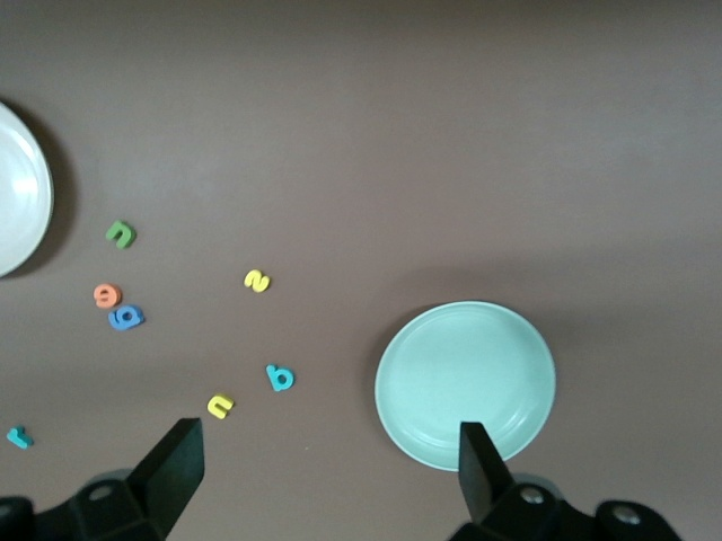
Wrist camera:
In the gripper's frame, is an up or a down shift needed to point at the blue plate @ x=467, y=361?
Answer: Down
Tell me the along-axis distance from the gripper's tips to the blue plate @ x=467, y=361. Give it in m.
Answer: Roughly 0.323 m
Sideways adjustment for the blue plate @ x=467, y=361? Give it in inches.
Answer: 5.2 in to the right
